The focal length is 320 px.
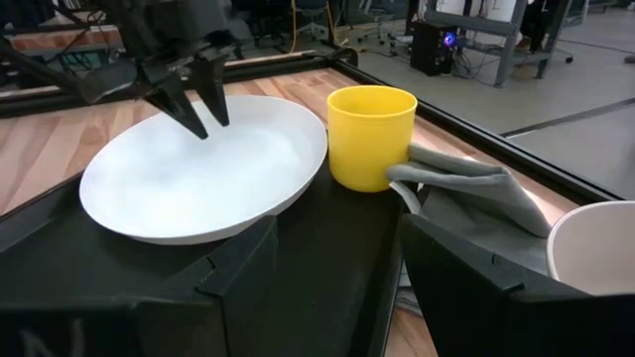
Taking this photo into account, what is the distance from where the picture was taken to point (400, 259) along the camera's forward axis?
0.249m

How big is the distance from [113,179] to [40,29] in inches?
65.27

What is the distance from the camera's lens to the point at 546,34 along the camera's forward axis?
122.96 inches

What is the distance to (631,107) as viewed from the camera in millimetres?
2463

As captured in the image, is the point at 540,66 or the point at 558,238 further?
the point at 540,66

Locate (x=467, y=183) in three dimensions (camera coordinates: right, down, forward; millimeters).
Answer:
(128, 6, 270)

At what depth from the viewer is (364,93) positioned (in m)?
0.348

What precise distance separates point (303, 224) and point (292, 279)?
0.063m

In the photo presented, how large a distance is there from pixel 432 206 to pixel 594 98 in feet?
10.781

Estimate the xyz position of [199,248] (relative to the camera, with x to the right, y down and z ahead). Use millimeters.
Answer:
(-101, 63, 280)

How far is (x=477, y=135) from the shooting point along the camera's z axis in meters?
0.410

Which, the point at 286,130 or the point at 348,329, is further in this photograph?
the point at 286,130

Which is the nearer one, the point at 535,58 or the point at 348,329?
the point at 348,329

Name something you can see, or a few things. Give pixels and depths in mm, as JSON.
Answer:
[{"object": "plate", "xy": [188, 170], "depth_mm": 382}]

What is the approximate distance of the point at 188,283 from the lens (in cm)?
6.2

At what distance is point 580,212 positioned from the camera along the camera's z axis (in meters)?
0.214

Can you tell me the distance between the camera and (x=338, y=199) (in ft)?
1.087

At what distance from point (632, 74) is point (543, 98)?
1.227 metres
